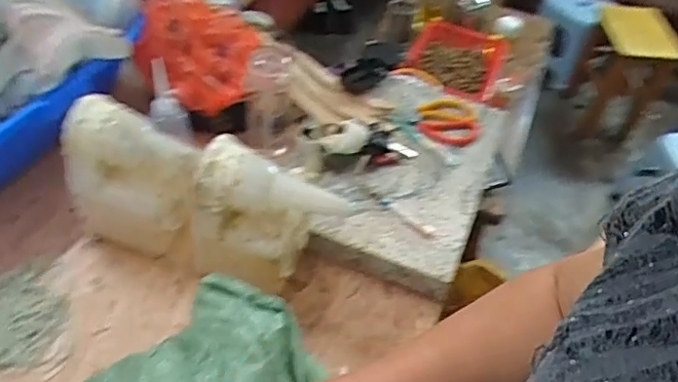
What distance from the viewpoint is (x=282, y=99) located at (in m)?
0.922

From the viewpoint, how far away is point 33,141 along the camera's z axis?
0.749 m

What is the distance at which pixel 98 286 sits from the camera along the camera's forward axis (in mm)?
748

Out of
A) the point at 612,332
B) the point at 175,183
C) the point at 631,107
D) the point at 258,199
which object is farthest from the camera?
the point at 631,107

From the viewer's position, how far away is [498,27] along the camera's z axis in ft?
5.156

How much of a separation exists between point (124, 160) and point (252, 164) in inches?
6.51

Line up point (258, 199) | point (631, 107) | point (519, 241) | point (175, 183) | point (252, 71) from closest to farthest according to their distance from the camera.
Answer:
1. point (258, 199)
2. point (175, 183)
3. point (252, 71)
4. point (519, 241)
5. point (631, 107)

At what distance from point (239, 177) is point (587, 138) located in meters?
1.981

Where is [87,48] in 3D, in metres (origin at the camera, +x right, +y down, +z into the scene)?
(-0.388, -0.220, 0.857)

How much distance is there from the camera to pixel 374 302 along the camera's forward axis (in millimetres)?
768

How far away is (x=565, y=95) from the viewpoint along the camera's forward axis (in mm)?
2270

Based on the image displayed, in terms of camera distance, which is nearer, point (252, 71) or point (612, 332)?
point (612, 332)

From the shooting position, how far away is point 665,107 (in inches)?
89.85

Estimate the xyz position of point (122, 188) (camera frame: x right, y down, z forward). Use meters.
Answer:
(-0.277, -0.003, 0.710)

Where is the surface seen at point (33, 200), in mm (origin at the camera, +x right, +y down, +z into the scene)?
(-443, 13, 806)

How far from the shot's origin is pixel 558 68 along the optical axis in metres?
2.339

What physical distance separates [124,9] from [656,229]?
0.827m

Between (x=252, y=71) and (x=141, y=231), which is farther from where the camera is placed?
(x=252, y=71)

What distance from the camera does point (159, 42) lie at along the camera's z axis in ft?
3.060

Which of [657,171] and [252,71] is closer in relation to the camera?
[252,71]

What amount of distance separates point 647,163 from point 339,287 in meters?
1.548

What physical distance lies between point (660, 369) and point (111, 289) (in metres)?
0.700

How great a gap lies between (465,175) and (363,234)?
218 millimetres
